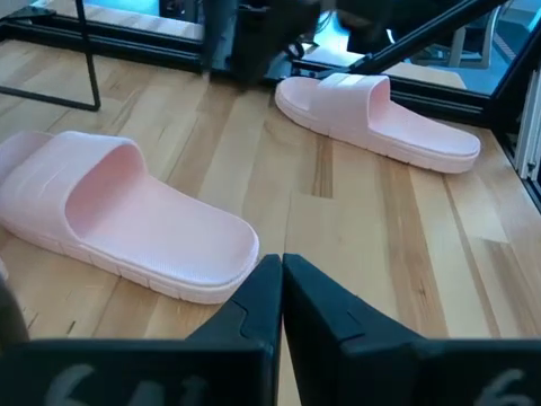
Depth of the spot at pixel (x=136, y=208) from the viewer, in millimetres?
Looks like 311 millimetres.
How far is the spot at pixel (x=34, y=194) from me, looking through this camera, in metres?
Roughly 0.257 metres from the viewpoint.
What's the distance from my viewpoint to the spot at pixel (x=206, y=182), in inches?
Depth: 14.4 inches.
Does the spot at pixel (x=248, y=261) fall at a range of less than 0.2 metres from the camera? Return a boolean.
false
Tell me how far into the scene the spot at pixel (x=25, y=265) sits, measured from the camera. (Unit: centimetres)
That's 26.8 centimetres.
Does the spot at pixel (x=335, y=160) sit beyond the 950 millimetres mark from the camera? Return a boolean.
false
